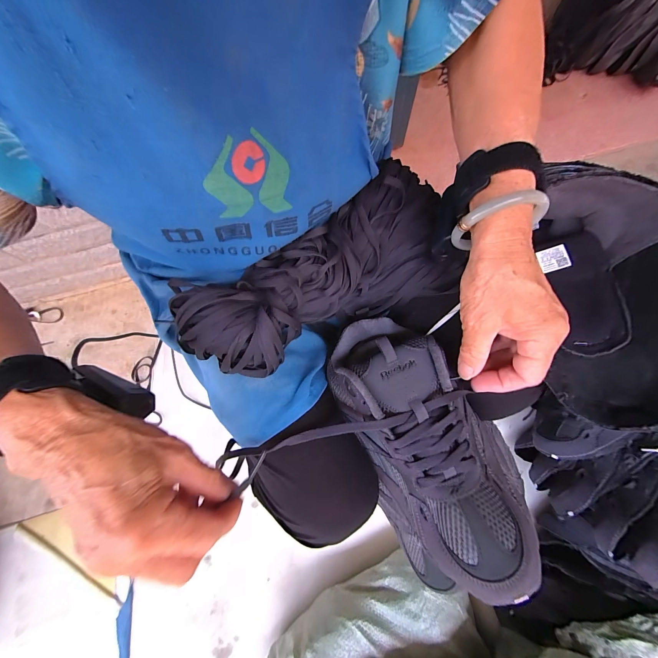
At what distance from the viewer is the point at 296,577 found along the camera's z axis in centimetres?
58.9

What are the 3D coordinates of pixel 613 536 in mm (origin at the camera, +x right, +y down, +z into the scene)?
(445, 324, 433)

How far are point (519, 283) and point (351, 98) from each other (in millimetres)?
197

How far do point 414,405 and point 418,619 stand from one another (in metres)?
0.476

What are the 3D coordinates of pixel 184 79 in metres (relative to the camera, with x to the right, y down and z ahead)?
(-0.074, -0.128, 0.141)

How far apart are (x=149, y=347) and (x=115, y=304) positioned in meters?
0.167

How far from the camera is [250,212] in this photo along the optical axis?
0.219m

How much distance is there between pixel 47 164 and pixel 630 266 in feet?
1.620

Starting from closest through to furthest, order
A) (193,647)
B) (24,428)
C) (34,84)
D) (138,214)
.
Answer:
(34,84), (24,428), (138,214), (193,647)

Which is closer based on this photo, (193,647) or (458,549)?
(458,549)

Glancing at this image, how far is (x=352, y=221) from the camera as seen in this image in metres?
0.296

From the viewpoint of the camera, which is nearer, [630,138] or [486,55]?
[486,55]

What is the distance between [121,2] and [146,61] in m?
0.018

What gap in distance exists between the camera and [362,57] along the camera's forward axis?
0.213 metres

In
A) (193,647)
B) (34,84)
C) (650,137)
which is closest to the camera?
(34,84)

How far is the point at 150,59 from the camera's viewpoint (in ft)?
0.426

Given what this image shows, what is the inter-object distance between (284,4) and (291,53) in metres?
0.021

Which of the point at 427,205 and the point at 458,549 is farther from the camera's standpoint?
the point at 427,205

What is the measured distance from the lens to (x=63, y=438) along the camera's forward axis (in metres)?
0.156

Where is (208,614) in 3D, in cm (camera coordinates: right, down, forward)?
(-25.5, 60.5, 58.6)

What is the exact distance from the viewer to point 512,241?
0.194 meters

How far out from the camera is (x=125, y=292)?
0.786 m

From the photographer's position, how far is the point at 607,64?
2.889 feet
